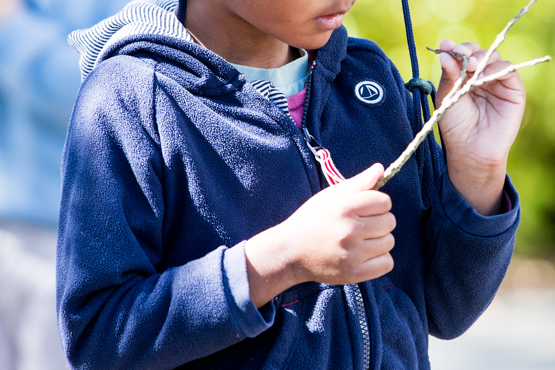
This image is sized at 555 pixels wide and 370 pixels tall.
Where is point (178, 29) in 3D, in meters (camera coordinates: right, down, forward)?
(-0.11, -0.17, 2.55)

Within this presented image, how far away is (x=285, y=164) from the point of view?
2.48m

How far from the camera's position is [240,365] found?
2459 millimetres

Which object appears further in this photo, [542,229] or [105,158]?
[542,229]

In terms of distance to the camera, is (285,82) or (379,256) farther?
(285,82)

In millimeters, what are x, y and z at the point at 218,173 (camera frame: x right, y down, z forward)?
(-60, -12, 2444)

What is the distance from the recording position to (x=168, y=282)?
7.64 ft

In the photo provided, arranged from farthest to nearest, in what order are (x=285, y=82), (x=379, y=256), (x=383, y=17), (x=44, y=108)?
(x=383, y=17) → (x=44, y=108) → (x=285, y=82) → (x=379, y=256)

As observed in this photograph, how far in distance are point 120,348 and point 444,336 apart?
1.90ft

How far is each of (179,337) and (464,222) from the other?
0.42m

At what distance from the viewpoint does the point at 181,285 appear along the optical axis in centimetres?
231

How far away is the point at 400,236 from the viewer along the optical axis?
2660mm

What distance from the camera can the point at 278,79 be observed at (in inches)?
105

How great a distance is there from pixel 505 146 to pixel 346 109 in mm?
187

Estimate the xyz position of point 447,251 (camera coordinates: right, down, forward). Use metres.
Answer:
(0.19, 0.07, 2.62)

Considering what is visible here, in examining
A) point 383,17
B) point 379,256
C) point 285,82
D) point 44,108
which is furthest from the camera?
point 383,17

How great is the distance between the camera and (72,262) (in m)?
2.37

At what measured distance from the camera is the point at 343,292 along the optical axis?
2.48 metres

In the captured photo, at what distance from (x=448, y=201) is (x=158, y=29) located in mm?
366

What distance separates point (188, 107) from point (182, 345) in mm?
268

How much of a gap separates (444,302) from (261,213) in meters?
0.33

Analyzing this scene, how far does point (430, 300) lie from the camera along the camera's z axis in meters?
2.72

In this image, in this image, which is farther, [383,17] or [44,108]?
[383,17]
